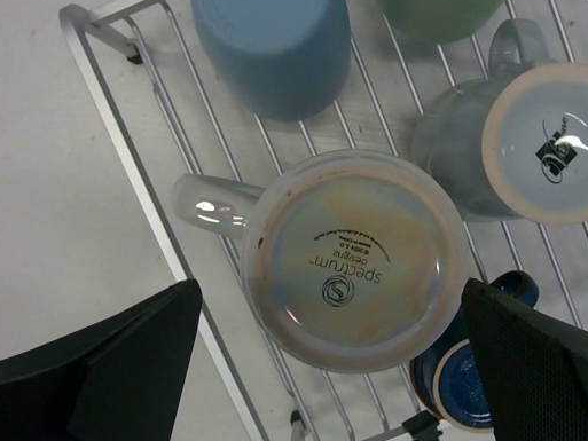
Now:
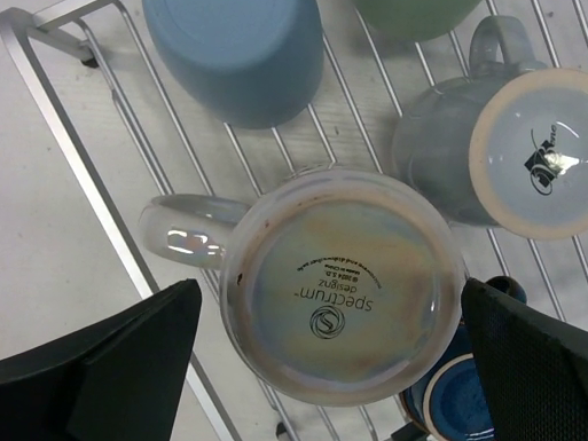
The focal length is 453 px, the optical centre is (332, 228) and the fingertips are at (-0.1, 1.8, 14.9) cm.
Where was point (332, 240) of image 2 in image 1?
[346, 213]
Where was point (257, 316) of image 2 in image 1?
[273, 279]
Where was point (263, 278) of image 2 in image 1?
[281, 245]
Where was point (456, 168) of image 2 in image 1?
[471, 160]
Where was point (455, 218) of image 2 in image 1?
[470, 209]
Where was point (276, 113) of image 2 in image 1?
[303, 106]
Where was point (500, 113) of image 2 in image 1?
[512, 105]
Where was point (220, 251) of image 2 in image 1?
[243, 222]
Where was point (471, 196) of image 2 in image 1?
[485, 185]
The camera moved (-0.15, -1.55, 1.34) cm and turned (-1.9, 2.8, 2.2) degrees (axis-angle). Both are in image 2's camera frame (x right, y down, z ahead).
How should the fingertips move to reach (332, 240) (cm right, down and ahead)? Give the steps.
In image 1: (346, 213)
Lens distortion: small
Without the rotation = (346, 213) rotated by (1.9, -2.8, -2.2) degrees = (323, 198)
Disparity in y = 198 - 240 = -42 px
Pixels from centre = 198 - 228 = -30 px
Depth = (focal length * move down - pixels from centre * move ahead) / disparity = (453 * (-1.55) - (-30) * 1.34) / (-42) = (-702.15 - (-40.2)) / (-42) = -661.95 / (-42) = 15.8 cm
Right of the camera = (x - centre x) * depth / focal length = (332 - 332) * 15.8 / 453 = 0.0 cm
Down from the camera = (y - centre y) * depth / focal length = (240 - 228) * 15.8 / 453 = 0.4 cm
Offset = (right, down, depth) - fingertips = (0.0, 0.4, 15.8) - (-0.1, 1.8, 14.9) = (0.1, -1.4, 0.9) cm
Between the fingers? no
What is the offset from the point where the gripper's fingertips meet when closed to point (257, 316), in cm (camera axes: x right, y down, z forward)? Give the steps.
In image 1: (273, 279)
Lens distortion: small
Without the rotation = (273, 279) rotated by (1.9, -2.8, -2.2) degrees = (252, 267)
Disparity in y = 267 - 316 = -49 px
Pixels from centre = 267 - 228 = 39 px
Depth = (focal length * move down - pixels from centre * move ahead) / disparity = (453 * (-1.55) - 39 * 1.34) / (-49) = (-702.15 - 52.26) / (-49) = -754.41 / (-49) = 15.4 cm
Right of the camera = (x - centre x) * depth / focal length = (257 - 332) * 15.4 / 453 = -2.5 cm
Down from the camera = (y - centre y) * depth / focal length = (316 - 228) * 15.4 / 453 = 3.0 cm
Offset = (right, down, depth) - fingertips = (-2.5, 3.0, 15.4) - (-0.1, 1.8, 14.9) = (-2.4, 1.2, 0.5) cm
Between the fingers? maybe
